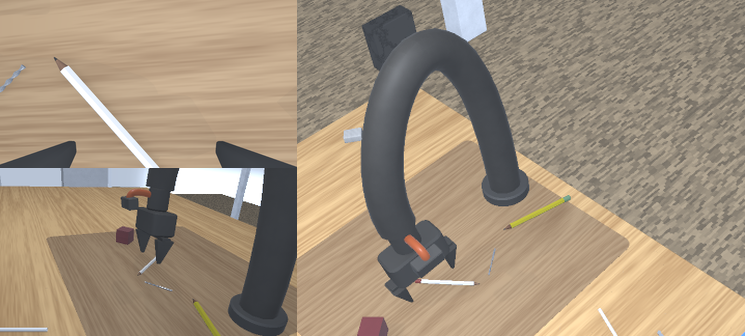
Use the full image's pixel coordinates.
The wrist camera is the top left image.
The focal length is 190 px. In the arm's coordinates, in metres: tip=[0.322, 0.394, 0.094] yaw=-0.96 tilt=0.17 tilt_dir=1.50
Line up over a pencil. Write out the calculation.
Pencil: at (105, 115)
Where the gripper would land: (148, 140)
Error right in the image ≈ -0.025 m
Error up in the image ≈ 0.018 m
Image right, in the arm's axes = (cos(yaw), sin(yaw)) = (cos(-0.96), sin(-0.96)) = (0.574, -0.819)
Image up, in the arm's axes = (-sin(yaw), cos(yaw)) = (0.819, 0.574)
Move = error right × image right + error up × image up = -0.025 × (0.574, -0.819) + 0.018 × (0.819, 0.574) = (0.000, 0.031) m
New position = tip + move = (0.322, 0.394) + (0.000, 0.031) = (0.322, 0.425) m
Length of the move = √(0.000² + 0.031²) = 0.031 m
Lined up before the move (within 0.02 m)? 0.031 ≥ 0.02, so no
